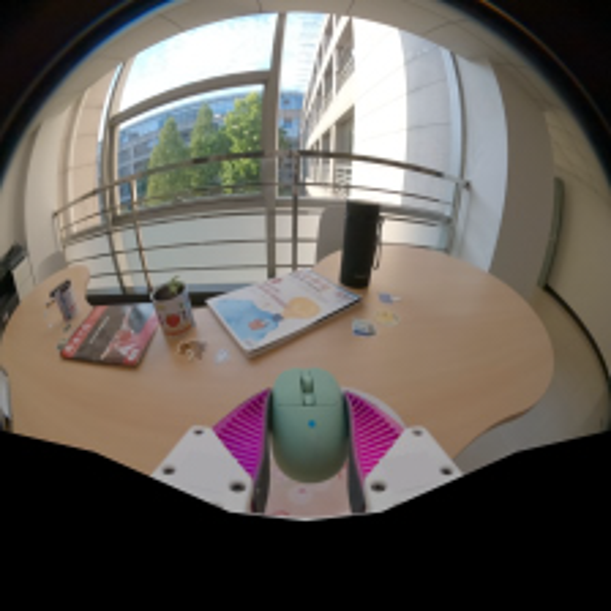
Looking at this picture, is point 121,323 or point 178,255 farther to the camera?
point 178,255

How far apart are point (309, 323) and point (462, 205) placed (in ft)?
6.296

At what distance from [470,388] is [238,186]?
1704mm

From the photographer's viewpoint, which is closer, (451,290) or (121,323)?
(121,323)

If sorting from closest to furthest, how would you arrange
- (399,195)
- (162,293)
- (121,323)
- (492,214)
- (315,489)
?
(315,489) < (162,293) < (121,323) < (492,214) < (399,195)

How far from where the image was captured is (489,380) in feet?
1.032

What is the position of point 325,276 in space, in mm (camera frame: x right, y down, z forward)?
(51, -71, 607)

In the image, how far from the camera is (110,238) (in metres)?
1.546

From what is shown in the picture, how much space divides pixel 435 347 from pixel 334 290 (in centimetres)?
25.8

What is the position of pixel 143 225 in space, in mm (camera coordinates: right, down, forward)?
(-1321, -646, 1521)

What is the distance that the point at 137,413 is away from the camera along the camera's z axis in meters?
0.253

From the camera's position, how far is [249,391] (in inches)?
12.41

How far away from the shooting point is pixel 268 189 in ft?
4.947

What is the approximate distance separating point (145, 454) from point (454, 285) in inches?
32.38

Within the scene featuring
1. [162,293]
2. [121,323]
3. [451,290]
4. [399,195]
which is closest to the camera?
[162,293]

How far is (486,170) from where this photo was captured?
114.4 centimetres

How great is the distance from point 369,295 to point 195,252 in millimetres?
1596

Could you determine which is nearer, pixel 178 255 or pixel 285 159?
pixel 285 159

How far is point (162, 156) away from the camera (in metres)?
1.257

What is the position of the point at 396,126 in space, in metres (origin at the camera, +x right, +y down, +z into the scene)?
(0.948, -1.855, 1.821)

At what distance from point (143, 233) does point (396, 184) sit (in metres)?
2.065

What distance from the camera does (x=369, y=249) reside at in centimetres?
53.7

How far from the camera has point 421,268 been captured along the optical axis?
2.336 feet
